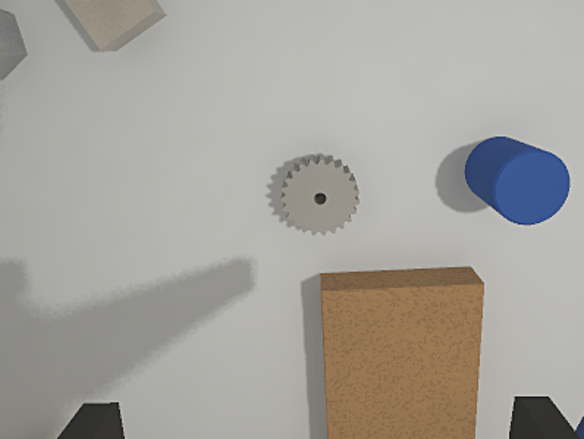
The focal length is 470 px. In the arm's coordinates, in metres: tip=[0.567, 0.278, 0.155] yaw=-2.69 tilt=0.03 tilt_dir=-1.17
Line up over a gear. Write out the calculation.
Gear: pixel (320, 206)
Where the gripper would land: (316, 219)
Gap right in the picture ~ 0.002 m
Gap up in the picture ~ 0.007 m
Picture right, in the arm's axes = (cos(yaw), sin(yaw)) = (cos(-2.69), sin(-2.69)) = (-0.900, -0.436)
Picture up, in the arm's axes = (-sin(yaw), cos(yaw)) = (0.436, -0.900)
Move = gap right * picture right + gap up * picture up = 0.002 * (-0.900, -0.436) + 0.007 * (0.436, -0.900) = (0.001, -0.007) m
New position = tip + move = (0.567, 0.278) + (0.001, -0.007) = (0.568, 0.271) m
Distance to move = sqrt(0.001**2 + (-0.007)**2) = 0.007 m
Lined up to begin with (within 0.02 m)? 0.007 < 0.02, so yes
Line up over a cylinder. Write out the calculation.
Cylinder: pixel (517, 179)
Where the gripper would land: (316, 219)
Gap right in the picture ~ 0.087 m
Gap up in the picture ~ 0.027 m
Picture right, in the arm's axes = (cos(yaw), sin(yaw)) = (cos(-2.69), sin(-2.69)) = (-0.900, -0.436)
Picture up, in the arm's axes = (-sin(yaw), cos(yaw)) = (0.436, -0.900)
Move = gap right * picture right + gap up * picture up = 0.087 * (-0.900, -0.436) + 0.027 * (0.436, -0.900) = (-0.067, -0.062) m
New position = tip + move = (0.567, 0.278) + (-0.067, -0.062) = (0.500, 0.216) m
Distance to move = sqrt((-0.067)**2 + (-0.062)**2) = 0.091 m
Lined up to begin with (within 0.02 m)? 0.091 >= 0.02, so no
